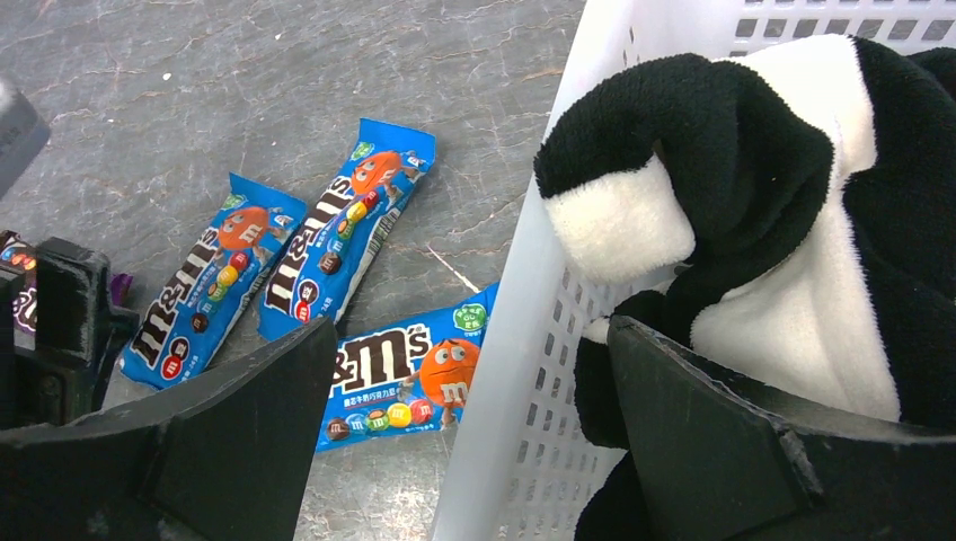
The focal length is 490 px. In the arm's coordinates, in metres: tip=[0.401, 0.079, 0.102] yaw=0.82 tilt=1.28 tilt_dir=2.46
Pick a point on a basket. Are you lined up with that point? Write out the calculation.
Basket: pixel (542, 373)
Going straight down, the gripper lands at: (517, 377)
Offset right in the picture ≈ 0.021 m
Offset up in the picture ≈ -0.015 m
Picture right, in the arm's axes = (cos(yaw), sin(yaw)) = (cos(0.82), sin(0.82)) = (0.682, 0.731)
Picture up, in the arm's axes = (-sin(yaw), cos(yaw)) = (-0.731, 0.682)
Move = offset right × picture right + offset up × picture up = 0.021 × (0.682, 0.731) + (-0.015) × (-0.731, 0.682) = (0.025, 0.005) m
New position = tip + move = (0.401, 0.079) + (0.025, 0.005) = (0.426, 0.084) m
Distance to move = √(0.025² + 0.005²) = 0.025 m
Lined up (within 0.02 m)? 0.025 ≥ 0.02, so no
